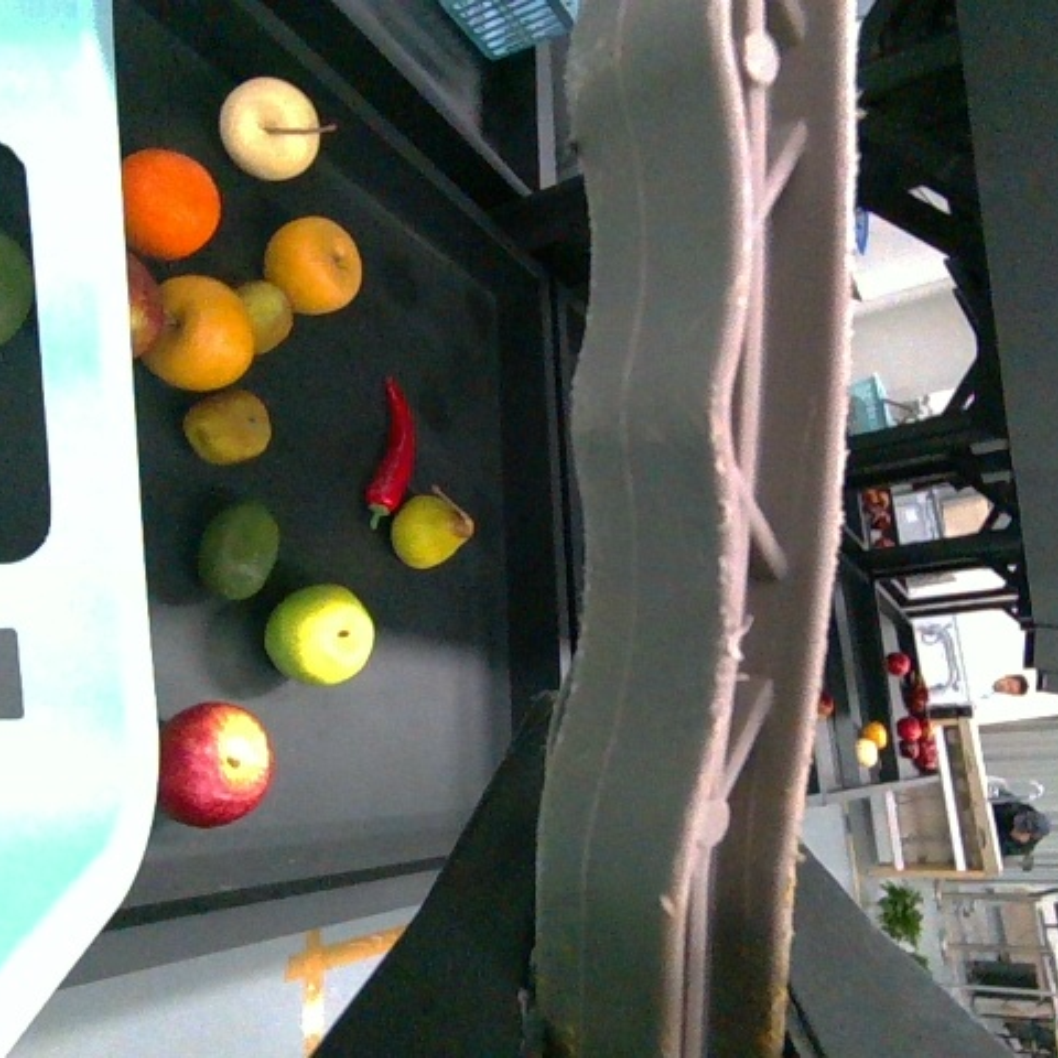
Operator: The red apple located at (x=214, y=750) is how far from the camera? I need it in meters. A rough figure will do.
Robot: about 0.56 m
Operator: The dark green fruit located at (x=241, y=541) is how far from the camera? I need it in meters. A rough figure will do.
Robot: about 0.62 m
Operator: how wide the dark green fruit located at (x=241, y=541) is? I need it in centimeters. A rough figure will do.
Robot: about 5 cm
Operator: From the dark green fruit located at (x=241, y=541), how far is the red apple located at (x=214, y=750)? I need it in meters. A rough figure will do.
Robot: about 0.15 m
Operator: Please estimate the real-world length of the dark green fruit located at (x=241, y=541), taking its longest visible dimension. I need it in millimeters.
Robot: about 71 mm
